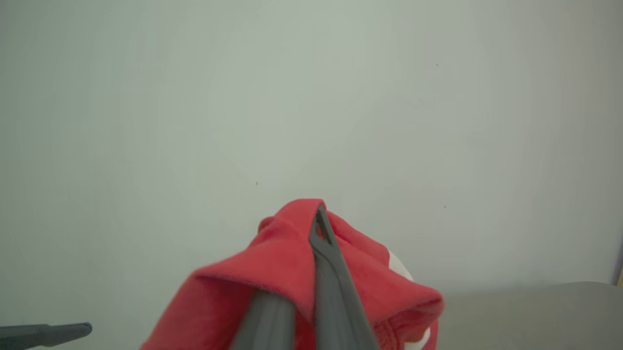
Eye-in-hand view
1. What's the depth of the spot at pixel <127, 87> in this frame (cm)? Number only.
54.3
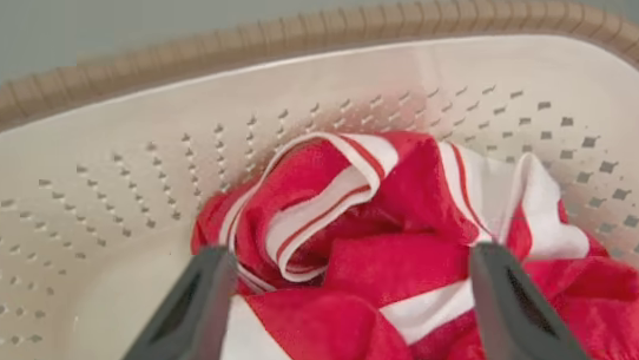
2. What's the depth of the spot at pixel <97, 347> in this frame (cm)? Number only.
26.2
